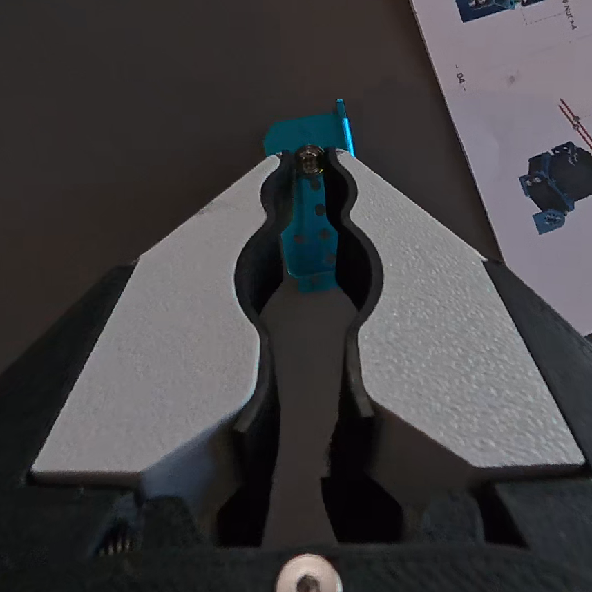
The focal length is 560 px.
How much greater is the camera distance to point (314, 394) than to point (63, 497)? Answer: 12.8 cm
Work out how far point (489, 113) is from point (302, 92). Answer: 6.9 cm
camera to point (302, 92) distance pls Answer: 18.2 cm
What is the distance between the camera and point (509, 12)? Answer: 18.8 cm
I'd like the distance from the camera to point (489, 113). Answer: 19.2 cm
